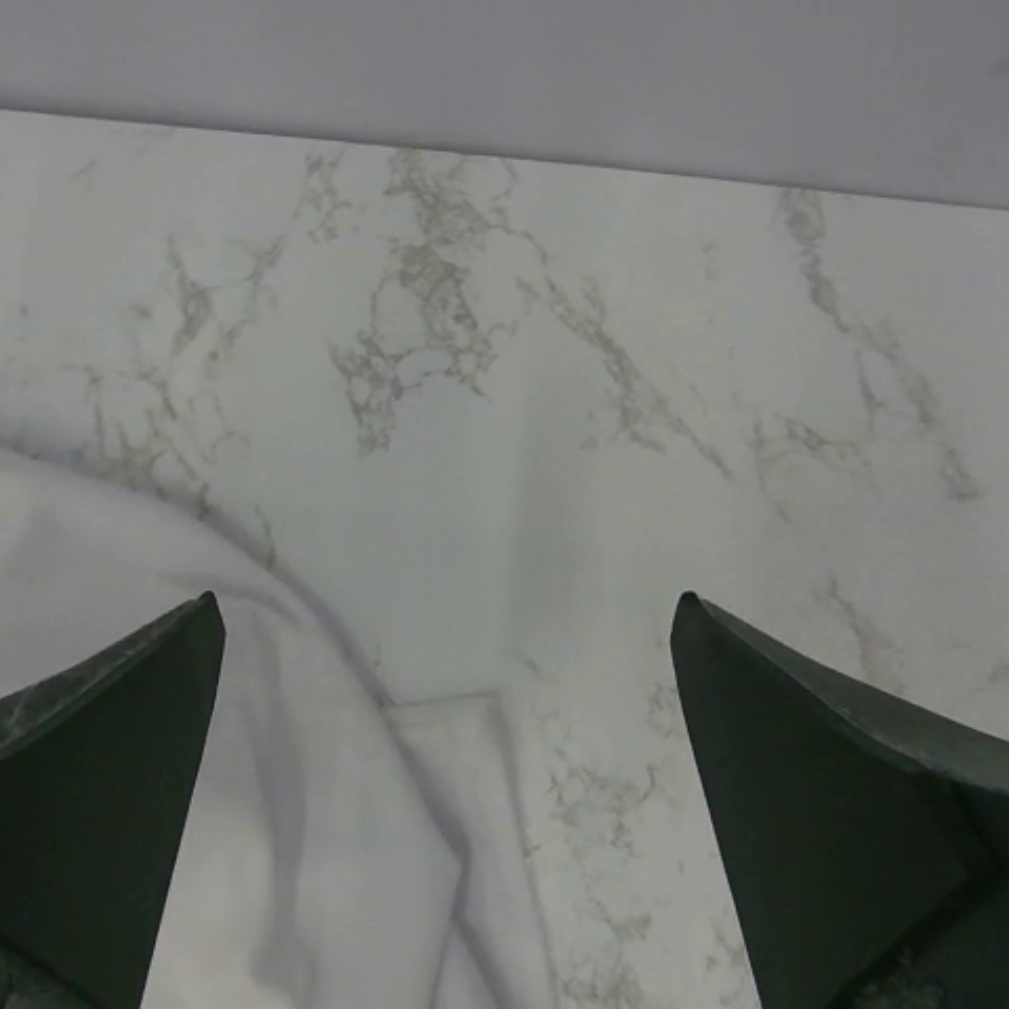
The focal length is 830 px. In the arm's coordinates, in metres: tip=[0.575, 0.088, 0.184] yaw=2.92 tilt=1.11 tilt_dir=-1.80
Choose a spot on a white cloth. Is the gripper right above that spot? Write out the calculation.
White cloth: pixel (354, 877)
Going straight down, the gripper lands at: (446, 667)
Gap right in the picture ~ -0.034 m
Gap up in the picture ~ -0.074 m
Picture right, in the arm's axes = (cos(yaw), sin(yaw)) = (cos(2.92), sin(2.92)) = (-0.976, 0.220)
Picture up, in the arm's axes = (-sin(yaw), cos(yaw)) = (-0.220, -0.976)
Move = gap right * picture right + gap up * picture up = -0.034 * (-0.976, 0.220) + (-0.074) * (-0.220, -0.976) = (0.049, 0.065) m
New position = tip + move = (0.575, 0.088) + (0.049, 0.065) = (0.624, 0.153) m
Distance to move = sqrt(0.049**2 + 0.065**2) = 0.081 m
Lined up (within 0.02 m)? 0.081 >= 0.02, so no
